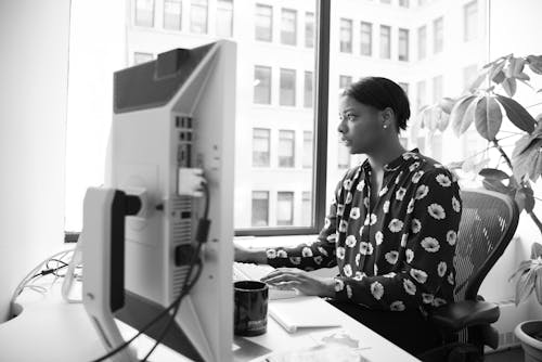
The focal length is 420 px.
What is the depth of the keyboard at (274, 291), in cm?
120.7
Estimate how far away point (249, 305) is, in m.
0.78
